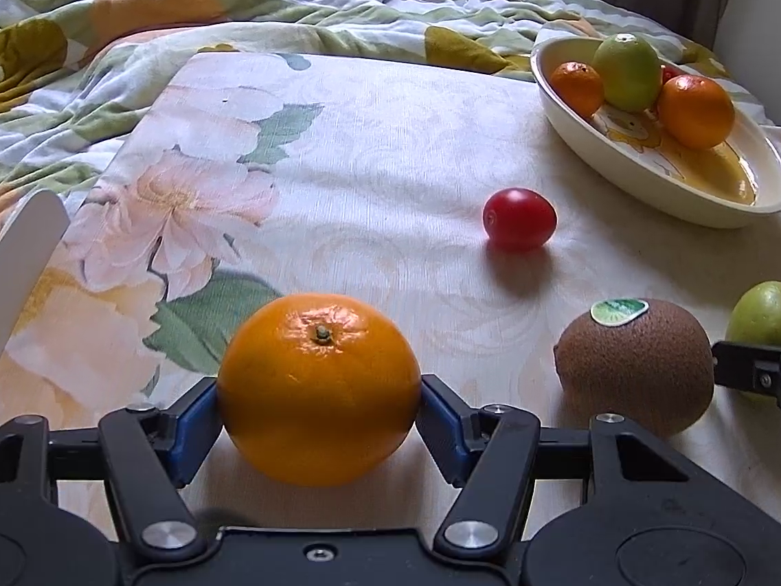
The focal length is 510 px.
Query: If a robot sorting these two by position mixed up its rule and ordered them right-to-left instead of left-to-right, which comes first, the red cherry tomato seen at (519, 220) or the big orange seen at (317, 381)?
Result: The red cherry tomato
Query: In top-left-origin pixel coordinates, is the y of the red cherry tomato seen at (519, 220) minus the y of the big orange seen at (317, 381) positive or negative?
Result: Negative
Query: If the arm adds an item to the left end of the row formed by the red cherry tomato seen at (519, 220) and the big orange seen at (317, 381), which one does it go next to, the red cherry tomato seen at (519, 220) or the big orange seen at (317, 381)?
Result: The big orange
